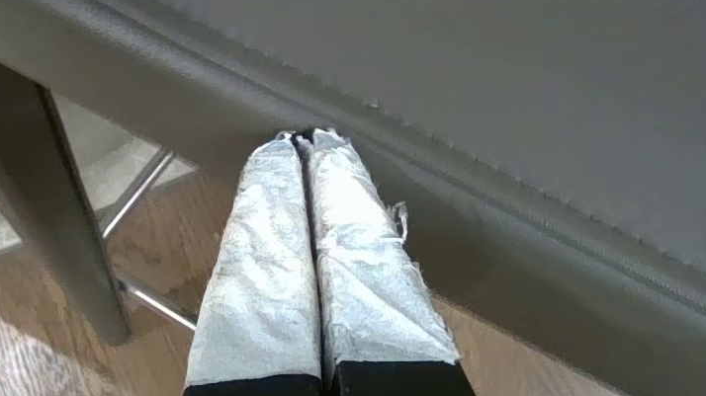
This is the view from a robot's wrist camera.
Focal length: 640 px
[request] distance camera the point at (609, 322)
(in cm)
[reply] 14.8 cm
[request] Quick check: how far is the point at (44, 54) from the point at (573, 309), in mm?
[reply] 144 mm
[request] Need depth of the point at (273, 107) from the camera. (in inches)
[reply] 5.6 in
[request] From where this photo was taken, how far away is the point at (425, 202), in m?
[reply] 0.145 m
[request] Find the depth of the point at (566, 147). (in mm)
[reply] 147 mm
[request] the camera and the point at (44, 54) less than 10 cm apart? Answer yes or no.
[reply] no
